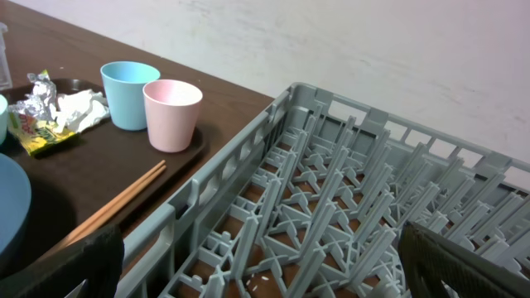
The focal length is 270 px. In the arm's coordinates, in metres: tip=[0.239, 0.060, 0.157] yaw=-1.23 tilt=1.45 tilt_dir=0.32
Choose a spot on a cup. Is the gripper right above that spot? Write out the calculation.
Cup: at (124, 74)
Where the gripper would land: below the image
Gap right in the image: about -0.194 m
Gap up in the image: about 0.324 m
Image right, in the arm's axes = (cos(yaw), sin(yaw)) = (cos(-1.23), sin(-1.23)) = (0.334, -0.942)
Image up, in the arm's axes = (-sin(yaw), cos(yaw)) = (0.942, 0.334)
Move = gap right * image right + gap up * image up = -0.194 * (0.334, -0.942) + 0.324 * (0.942, 0.334) = (0.240, 0.291) m
Target = tip + move = (0.239, 0.060) + (0.240, 0.291) = (0.479, 0.351) m
Distance to move = sqrt(0.240^2 + 0.291^2) = 0.377 m
Lined up (within 0.02 m)? 0.377 >= 0.02, so no
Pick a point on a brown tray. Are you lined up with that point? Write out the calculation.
Brown tray: at (81, 172)
Where the gripper would land: below the image
Gap right in the image: about -0.189 m
Gap up in the image: about 0.188 m
Image right, in the arm's axes = (cos(yaw), sin(yaw)) = (cos(-1.23), sin(-1.23)) = (0.334, -0.942)
Image up, in the arm's axes = (-sin(yaw), cos(yaw)) = (0.942, 0.334)
Move = gap right * image right + gap up * image up = -0.189 * (0.334, -0.942) + 0.188 * (0.942, 0.334) = (0.114, 0.241) m
Target = tip + move = (0.239, 0.060) + (0.114, 0.241) = (0.353, 0.301) m
Distance to move = sqrt(0.114^2 + 0.241^2) = 0.267 m
Lined up (within 0.02 m)? 0.267 >= 0.02, so no
